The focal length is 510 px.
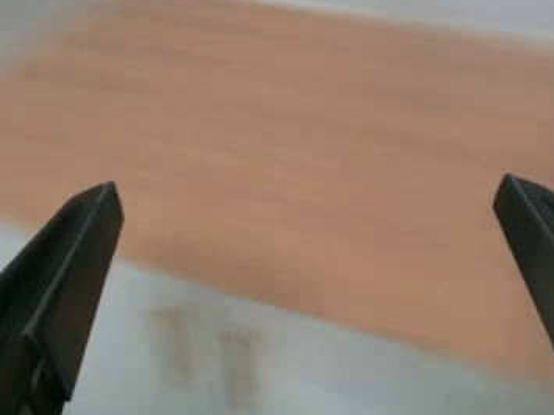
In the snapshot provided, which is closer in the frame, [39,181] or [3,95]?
[39,181]

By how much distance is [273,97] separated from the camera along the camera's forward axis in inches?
25.02

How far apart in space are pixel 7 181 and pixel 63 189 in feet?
0.208

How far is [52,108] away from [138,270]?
285 mm

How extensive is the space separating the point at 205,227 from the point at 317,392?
199mm

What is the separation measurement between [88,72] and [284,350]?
1.484 ft

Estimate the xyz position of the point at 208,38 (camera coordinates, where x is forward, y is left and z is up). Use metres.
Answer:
(0.745, 0.099, 0.248)

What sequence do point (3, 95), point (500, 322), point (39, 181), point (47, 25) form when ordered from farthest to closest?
point (47, 25) → point (3, 95) → point (39, 181) → point (500, 322)

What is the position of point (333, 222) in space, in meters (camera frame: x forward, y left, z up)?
(0.482, -0.054, -0.014)

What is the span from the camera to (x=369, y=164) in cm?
54.5

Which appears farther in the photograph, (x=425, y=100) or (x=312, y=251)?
(x=425, y=100)

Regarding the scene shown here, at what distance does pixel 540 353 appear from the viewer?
387 mm

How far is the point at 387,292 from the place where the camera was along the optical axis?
0.425m

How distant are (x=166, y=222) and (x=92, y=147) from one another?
0.492ft

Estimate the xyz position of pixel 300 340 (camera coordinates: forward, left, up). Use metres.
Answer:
(0.444, -0.021, -0.118)

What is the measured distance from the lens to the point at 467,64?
714 mm

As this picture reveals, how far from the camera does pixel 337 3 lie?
843 millimetres

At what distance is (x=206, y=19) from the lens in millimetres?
791

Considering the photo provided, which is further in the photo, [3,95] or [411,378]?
[3,95]

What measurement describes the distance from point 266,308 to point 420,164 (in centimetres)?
24.5

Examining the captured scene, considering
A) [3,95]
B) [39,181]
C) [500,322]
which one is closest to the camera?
[500,322]

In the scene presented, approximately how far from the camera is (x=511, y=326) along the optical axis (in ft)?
1.321

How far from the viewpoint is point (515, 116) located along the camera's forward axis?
624 mm
